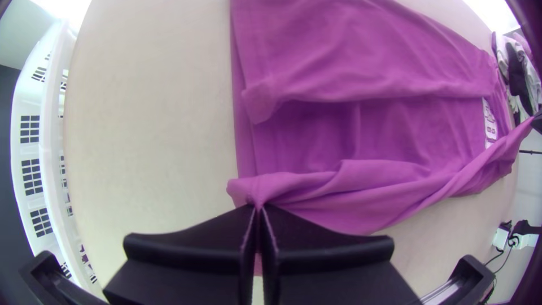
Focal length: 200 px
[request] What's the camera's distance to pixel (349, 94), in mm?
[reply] Somewhere near 133 mm.
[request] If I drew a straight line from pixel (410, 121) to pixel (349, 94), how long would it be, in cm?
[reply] Best guess: 8.2 cm.
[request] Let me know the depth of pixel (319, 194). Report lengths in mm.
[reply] Around 117 mm.
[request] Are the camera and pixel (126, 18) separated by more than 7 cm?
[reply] yes
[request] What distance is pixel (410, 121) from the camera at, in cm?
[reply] Depth: 14.6 cm.
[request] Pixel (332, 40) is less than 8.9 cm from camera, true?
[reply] no
